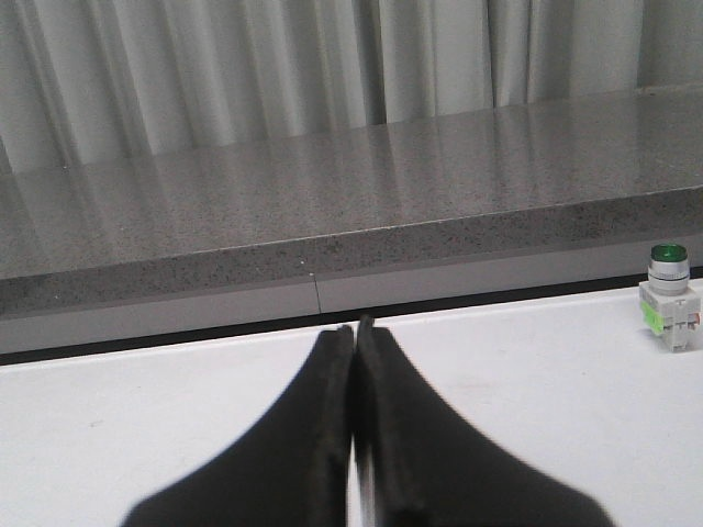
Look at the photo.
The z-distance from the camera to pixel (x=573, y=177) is 0.567 m.
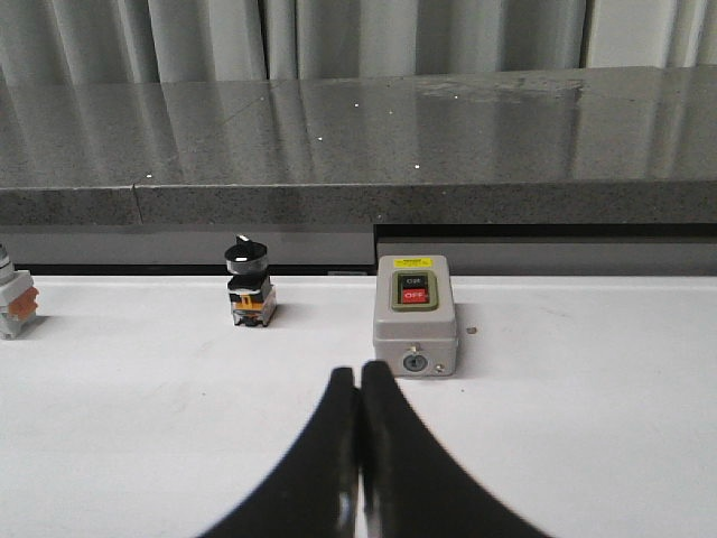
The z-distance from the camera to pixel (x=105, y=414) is 0.378 m.
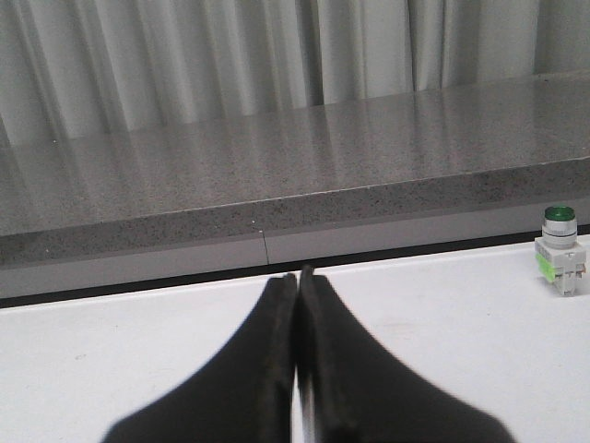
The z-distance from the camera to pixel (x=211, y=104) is 1.131 m.
